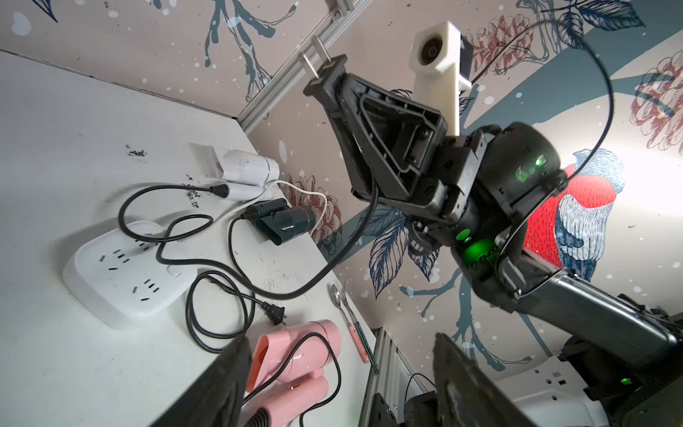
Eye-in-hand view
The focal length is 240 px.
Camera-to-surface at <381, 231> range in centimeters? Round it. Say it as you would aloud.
sixty-seven centimetres
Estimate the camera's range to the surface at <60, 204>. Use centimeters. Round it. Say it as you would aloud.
twenty-six centimetres
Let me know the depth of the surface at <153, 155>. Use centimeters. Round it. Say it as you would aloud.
forty centimetres
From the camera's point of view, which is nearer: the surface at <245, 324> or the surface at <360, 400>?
the surface at <245, 324>
